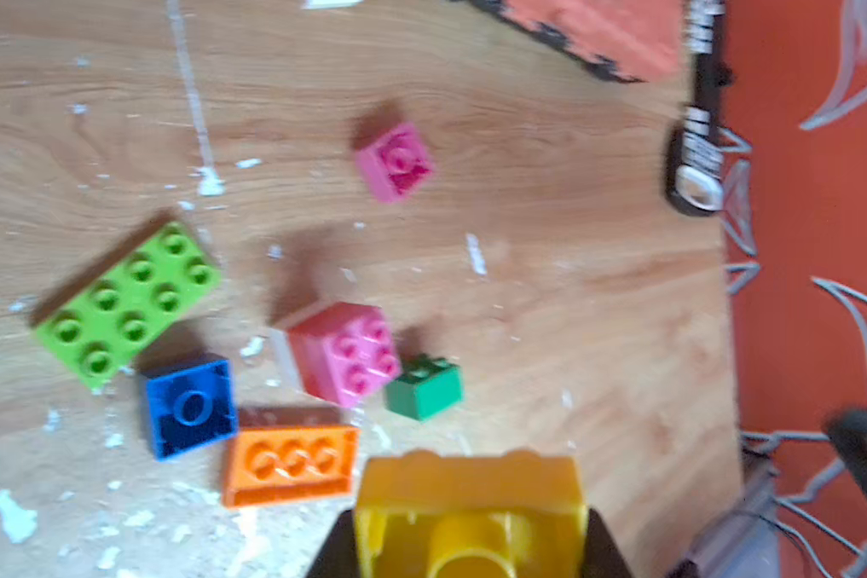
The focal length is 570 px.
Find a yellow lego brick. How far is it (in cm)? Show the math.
Position in the image: (468, 526)
Endpoints: (359, 565), (579, 566)
Span in the image = sqrt((579 - 359)**2 + (566 - 565)**2) = 220 px
Physical span ~ 3.0 cm
Depth = focal length * physical span / span in the image = 570 * 3.0 / 220 = 7.8 cm
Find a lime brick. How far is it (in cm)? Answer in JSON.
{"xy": [104, 327], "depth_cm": 23.0}
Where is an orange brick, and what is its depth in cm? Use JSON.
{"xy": [291, 462], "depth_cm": 28.2}
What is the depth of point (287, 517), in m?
0.287
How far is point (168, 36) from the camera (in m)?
0.260
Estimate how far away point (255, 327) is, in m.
0.281
